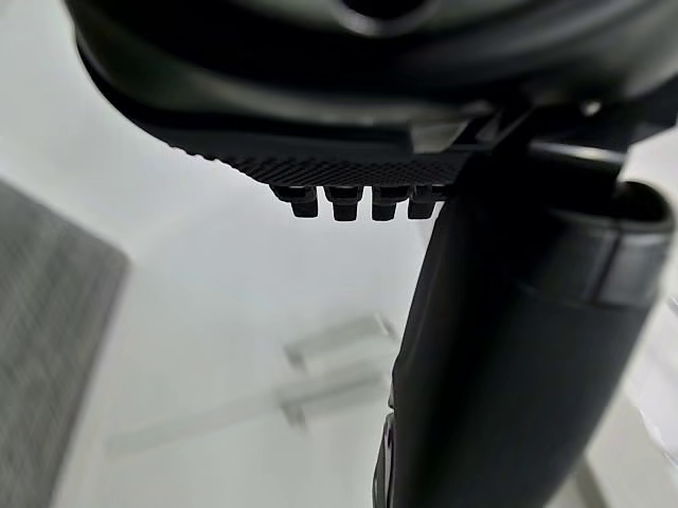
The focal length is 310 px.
What's the z-distance of the spot at pixel [302, 375] from the camera?
401 mm

What depth would a depth sensor at the camera report for the spot at pixel [66, 451]?
557 mm

How far does the camera sit from the spot at pixel [130, 258]?
790 mm

If you measured straight from the spot at pixel [302, 375] to the spot at pixel [136, 235] with a ruler, what would you get?
580 mm

Camera distance of the spot at pixel [136, 235]?
728 mm

